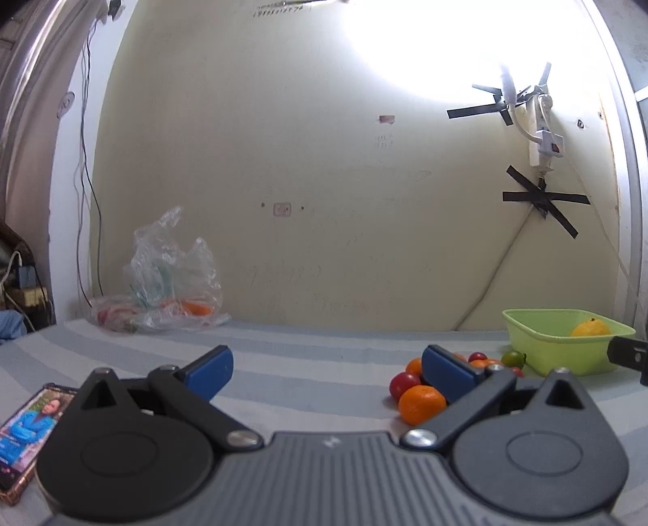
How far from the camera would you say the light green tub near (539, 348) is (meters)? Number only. 0.28
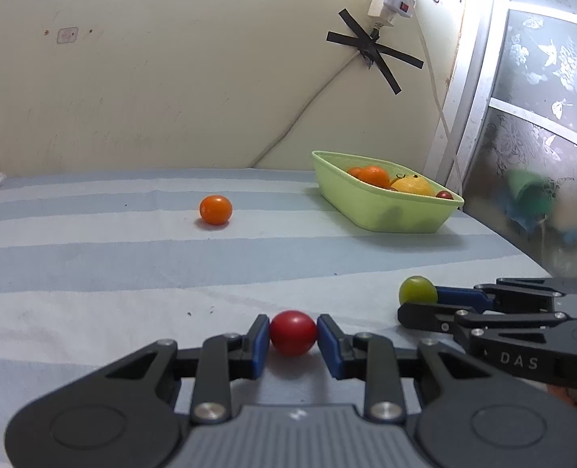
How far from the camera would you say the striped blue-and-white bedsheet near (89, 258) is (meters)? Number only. 0.20
